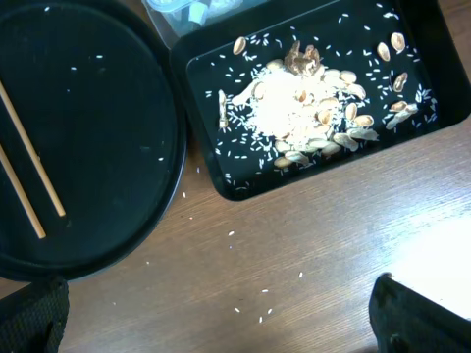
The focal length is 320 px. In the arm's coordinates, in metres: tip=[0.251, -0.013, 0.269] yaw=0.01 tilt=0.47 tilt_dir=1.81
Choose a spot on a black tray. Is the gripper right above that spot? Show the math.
Black tray: pixel (308, 19)
Spot straight below the gripper: (244, 212)
Error right in the image ≈ 0.071 m
Error up in the image ≈ 0.223 m
Image right, in the arm's axes = (cos(yaw), sin(yaw)) = (cos(0.01), sin(0.01)) = (1.000, 0.010)
Image up, in the arm's axes = (-sin(yaw), cos(yaw)) = (-0.010, 1.000)
Move = error right * image right + error up * image up = 0.071 * (1.000, 0.010) + 0.223 * (-0.010, 1.000) = (0.069, 0.224) m
Target = tip + move = (0.251, -0.013) + (0.069, 0.224) = (0.320, 0.211) m
Length of the move = sqrt(0.069^2 + 0.224^2) = 0.234 m
Lined up (within 0.02 m)? 0.234 >= 0.02, so no
